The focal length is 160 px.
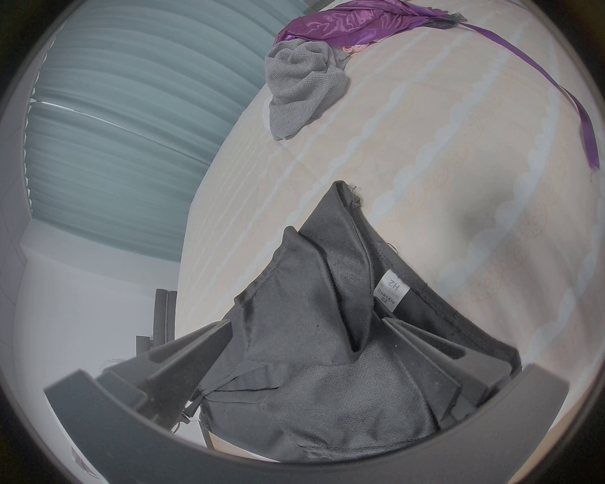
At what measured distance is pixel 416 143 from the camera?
11.3cm

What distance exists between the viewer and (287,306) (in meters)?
0.157

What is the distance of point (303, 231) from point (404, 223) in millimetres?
92

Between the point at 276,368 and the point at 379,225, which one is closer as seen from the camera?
the point at 379,225

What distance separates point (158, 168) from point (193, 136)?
1.477ft

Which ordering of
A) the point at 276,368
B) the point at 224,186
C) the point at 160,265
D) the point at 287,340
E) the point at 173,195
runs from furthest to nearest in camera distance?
the point at 160,265, the point at 173,195, the point at 224,186, the point at 276,368, the point at 287,340

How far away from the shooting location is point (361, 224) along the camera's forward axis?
0.428 feet

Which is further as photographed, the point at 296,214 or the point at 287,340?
the point at 296,214

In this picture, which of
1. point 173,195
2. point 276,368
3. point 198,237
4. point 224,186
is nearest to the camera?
point 276,368

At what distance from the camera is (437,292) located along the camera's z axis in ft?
0.281

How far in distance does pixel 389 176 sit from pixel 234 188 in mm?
395

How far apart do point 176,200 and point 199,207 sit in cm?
96.7

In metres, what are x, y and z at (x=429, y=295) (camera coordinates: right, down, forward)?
(0.084, 0.035, 0.087)

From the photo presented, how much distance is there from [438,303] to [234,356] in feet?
0.856

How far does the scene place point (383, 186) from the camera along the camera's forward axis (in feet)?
0.428

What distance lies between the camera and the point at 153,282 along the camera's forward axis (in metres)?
1.747

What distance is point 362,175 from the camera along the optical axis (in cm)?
14.8

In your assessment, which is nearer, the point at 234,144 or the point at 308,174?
the point at 308,174

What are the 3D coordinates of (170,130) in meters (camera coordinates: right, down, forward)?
(-1.047, -0.886, 0.915)

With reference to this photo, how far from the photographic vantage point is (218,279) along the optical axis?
0.331 metres

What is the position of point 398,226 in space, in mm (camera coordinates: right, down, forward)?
(75, -12, 115)

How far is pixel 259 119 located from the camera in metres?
0.470

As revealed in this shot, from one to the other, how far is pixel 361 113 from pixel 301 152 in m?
0.102
